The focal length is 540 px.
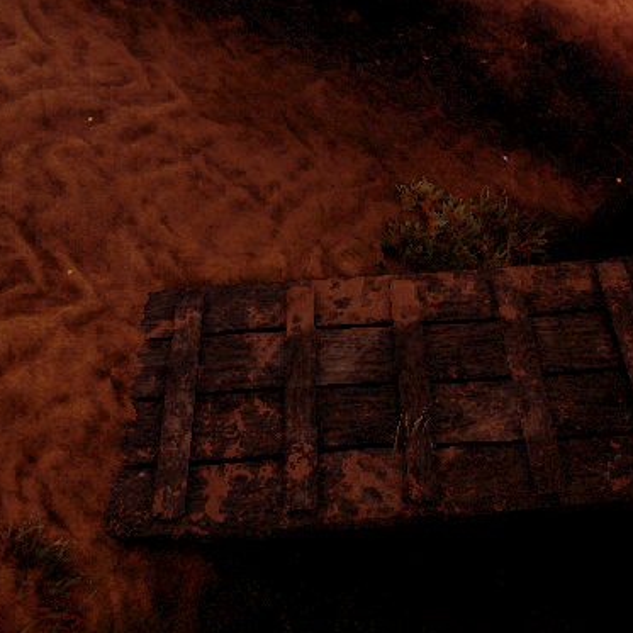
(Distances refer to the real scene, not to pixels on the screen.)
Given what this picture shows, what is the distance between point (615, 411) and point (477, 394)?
1.66ft

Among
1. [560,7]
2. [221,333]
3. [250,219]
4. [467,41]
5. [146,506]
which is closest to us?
[146,506]

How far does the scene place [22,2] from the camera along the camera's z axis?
332 cm

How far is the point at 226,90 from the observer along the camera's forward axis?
3.43 m

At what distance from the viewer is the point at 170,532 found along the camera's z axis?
1861 millimetres

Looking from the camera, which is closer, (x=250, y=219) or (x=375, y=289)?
(x=375, y=289)

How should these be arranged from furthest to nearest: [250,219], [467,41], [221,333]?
[467,41] → [250,219] → [221,333]

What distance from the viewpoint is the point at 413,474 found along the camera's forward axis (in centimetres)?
184

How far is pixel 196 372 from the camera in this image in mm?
2205

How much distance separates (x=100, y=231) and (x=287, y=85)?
166cm

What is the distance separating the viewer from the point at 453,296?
2.28 meters

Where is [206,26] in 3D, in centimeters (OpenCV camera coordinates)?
(-64, -172, 372)

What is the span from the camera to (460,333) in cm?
217

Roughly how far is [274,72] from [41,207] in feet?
5.82

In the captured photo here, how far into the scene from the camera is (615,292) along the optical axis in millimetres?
2155

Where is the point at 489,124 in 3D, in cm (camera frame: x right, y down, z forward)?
(128, -137, 414)

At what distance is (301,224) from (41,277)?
125cm

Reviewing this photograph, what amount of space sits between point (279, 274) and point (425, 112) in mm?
1927

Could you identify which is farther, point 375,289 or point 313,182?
point 313,182

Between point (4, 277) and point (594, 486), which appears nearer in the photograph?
point (594, 486)

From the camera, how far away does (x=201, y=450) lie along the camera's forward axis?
2.02 meters

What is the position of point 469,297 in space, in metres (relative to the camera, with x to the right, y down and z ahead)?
(0.65, -0.07, 2.27)

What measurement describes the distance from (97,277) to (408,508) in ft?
5.36
